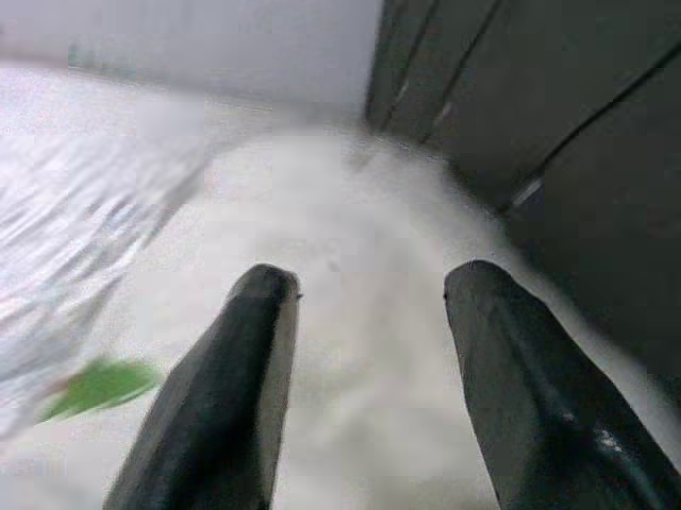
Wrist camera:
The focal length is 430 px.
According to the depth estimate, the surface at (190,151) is 0.818 metres from the camera.
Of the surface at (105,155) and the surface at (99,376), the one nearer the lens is the surface at (99,376).
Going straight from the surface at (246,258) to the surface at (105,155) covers 0.611 metres.
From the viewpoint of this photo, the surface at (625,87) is 0.275 metres away.
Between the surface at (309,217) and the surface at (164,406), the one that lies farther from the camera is the surface at (309,217).
